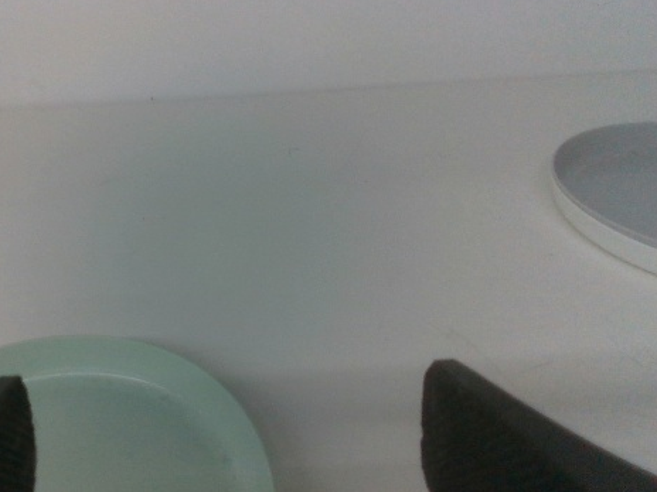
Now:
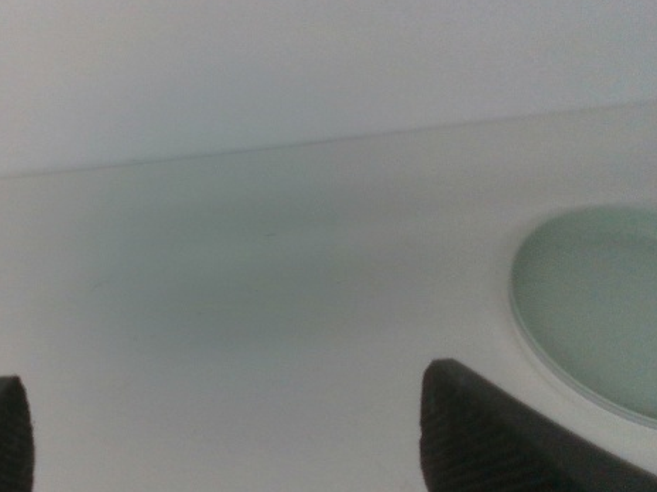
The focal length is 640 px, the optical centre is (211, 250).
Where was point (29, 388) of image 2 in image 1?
[20, 254]
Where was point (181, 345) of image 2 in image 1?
[191, 227]
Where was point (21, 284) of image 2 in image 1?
[24, 182]
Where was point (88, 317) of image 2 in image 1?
[92, 206]
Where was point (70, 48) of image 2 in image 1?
out of view
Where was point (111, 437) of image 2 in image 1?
[107, 292]
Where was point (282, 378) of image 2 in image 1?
[301, 251]
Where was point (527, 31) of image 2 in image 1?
out of view
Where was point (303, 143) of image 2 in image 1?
[324, 95]
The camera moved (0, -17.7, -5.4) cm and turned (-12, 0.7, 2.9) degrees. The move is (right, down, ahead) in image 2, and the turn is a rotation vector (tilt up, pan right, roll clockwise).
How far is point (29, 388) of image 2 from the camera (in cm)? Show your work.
Same point in image 1: (20, 254)
Lens distortion: small
Without the rotation = (20, 254) rotated by (12, -0.7, -2.9) degrees = (5, 128)
Parallax in y = 128 − 388 = -260 px
Pixels from centre = 128 − 250 = -122 px
Depth = (focal length × move down − pixels from centre × move ahead) / parallax = (640 × (-17.7) − (-122) × (-5.4)) / (-260) = (-11328 − 658.8) / (-260) = -11986.8 / (-260) = 46.1 cm
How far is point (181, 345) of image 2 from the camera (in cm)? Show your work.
Same point in image 1: (191, 227)
Lens distortion: small
Without the rotation = (191, 227) rotated by (12, -0.7, -2.9) degrees = (178, 91)
Parallax in y = 91 − 345 = -254 px
Pixels from centre = 91 − 250 = -159 px
Depth = (focal length × move down − pixels from centre × move ahead) / parallax = (640 × (-17.7) − (-159) × (-5.4)) / (-254) = (-11328 − 858.6) / (-254) = -12186.6 / (-254) = 48.0 cm
